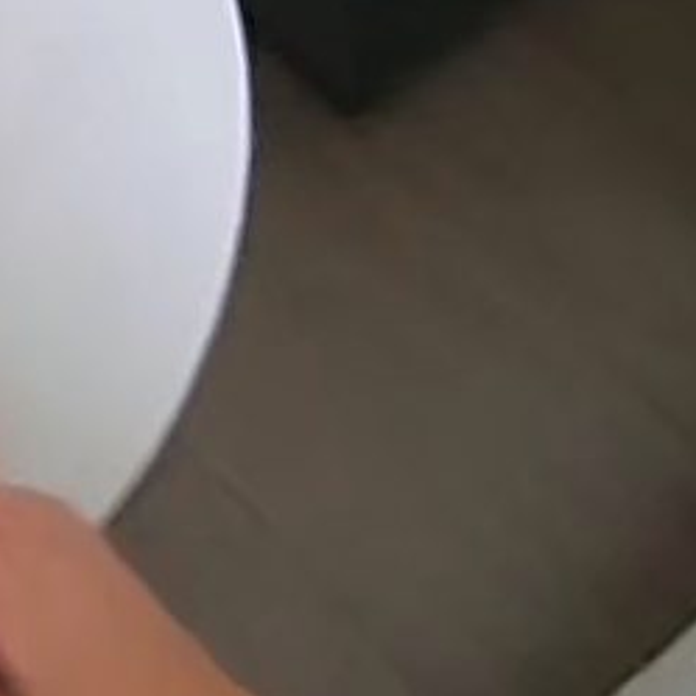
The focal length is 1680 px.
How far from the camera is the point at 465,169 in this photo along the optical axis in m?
1.281

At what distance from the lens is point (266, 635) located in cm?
115.8

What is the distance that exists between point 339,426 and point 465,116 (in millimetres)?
269

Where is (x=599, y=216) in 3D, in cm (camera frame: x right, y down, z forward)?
(18.5, -9.7, 126.2)

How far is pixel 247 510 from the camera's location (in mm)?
1179

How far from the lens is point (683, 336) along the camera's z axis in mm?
1207

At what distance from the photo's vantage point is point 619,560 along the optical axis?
45.47 inches

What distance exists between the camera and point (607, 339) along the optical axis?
1.221 metres

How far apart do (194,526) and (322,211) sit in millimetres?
257

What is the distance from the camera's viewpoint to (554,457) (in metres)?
1.197

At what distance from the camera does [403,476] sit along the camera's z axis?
1.194 m

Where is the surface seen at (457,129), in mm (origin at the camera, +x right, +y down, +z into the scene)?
(83, -168, 1299)

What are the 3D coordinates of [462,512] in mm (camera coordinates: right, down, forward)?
(79, 115, 1183)

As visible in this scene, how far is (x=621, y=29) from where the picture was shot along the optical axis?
1282 millimetres

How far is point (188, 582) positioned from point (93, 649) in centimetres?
68.4

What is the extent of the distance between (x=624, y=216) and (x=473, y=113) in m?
0.143

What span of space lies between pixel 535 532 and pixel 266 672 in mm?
209

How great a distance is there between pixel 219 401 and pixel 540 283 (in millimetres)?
253
